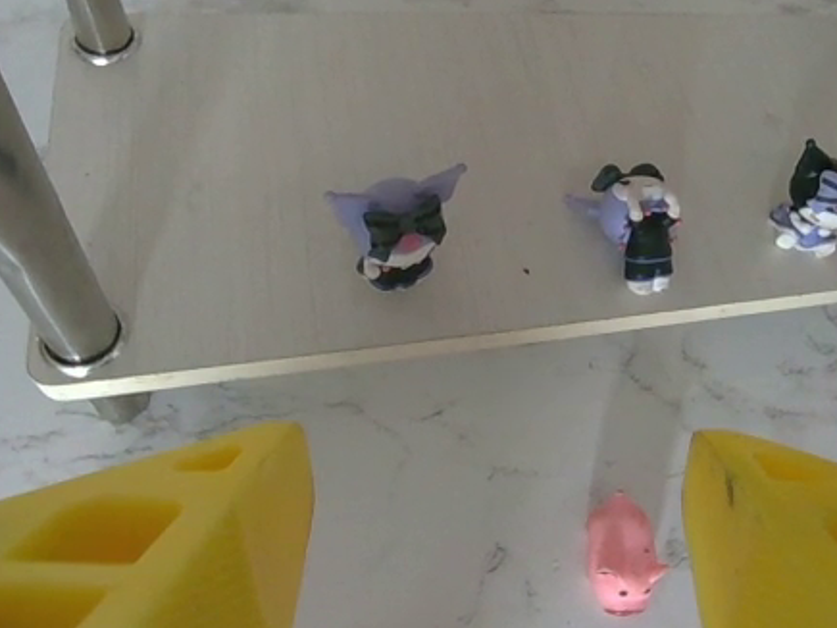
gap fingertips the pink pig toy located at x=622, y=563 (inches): 10.0
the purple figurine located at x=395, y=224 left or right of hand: left
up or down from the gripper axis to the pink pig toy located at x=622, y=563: down
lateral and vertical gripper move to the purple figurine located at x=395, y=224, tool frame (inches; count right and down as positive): (-1.6, 2.5)
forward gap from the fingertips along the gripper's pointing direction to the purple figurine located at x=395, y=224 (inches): 6.9
